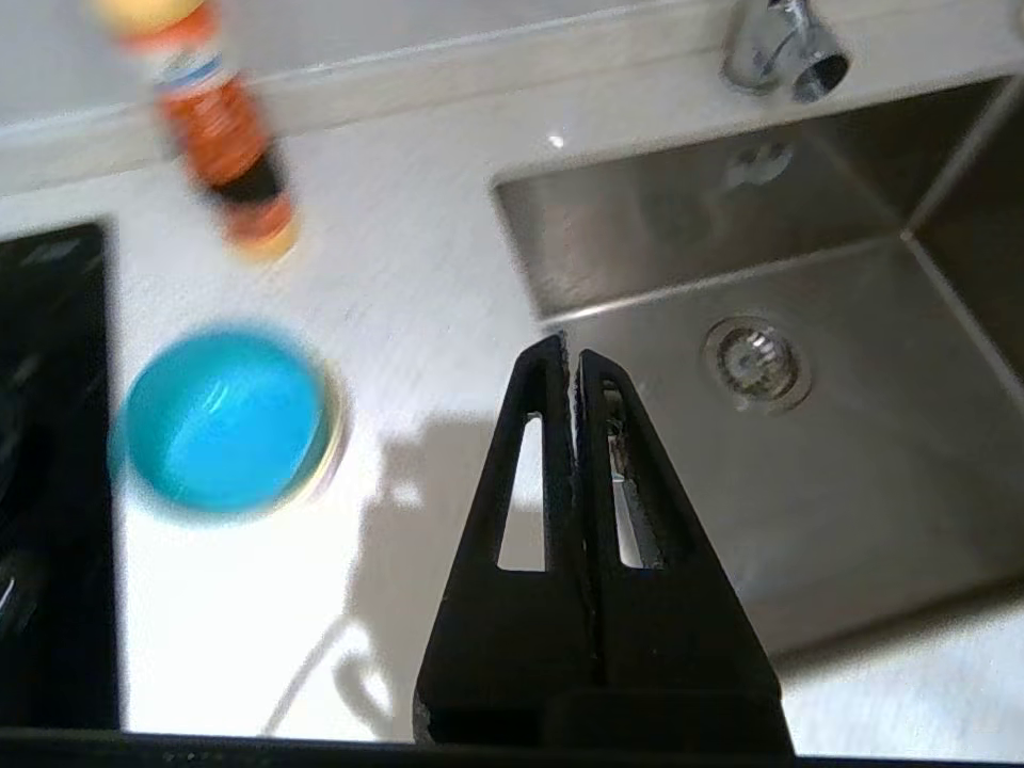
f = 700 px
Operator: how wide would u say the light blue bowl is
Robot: 11.8 centimeters
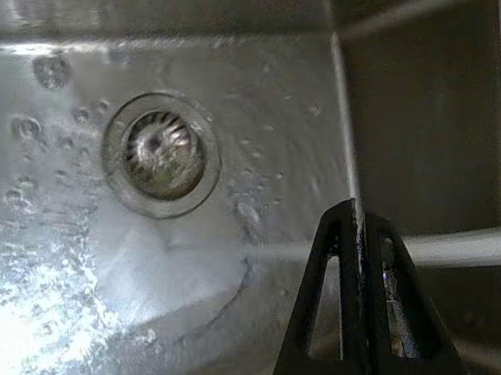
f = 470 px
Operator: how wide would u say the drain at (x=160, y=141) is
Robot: 11.6 centimeters
